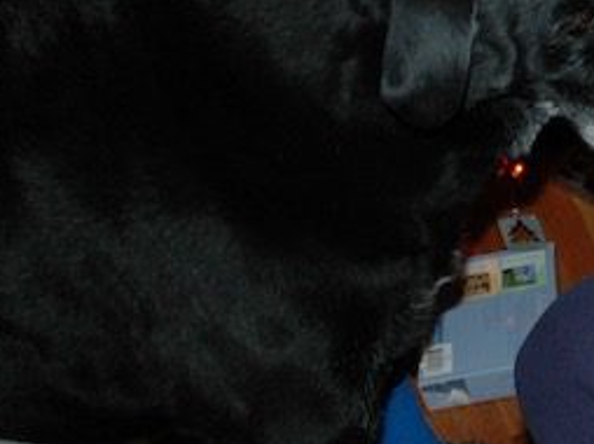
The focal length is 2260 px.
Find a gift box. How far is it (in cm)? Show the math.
Location: (487, 323)
Edge pixels: (436, 407), (539, 232)
Span in pixels = √((539 - 436)² + (407 - 232)²) = 203 px
Real span ≈ 14.5 cm
Distance from the camera = focal length × real span / span in pixels = 2260 × 14.5 / 203 = 161.4 cm
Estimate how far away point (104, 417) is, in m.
1.37
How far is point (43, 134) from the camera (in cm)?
128.5
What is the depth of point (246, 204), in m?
1.29
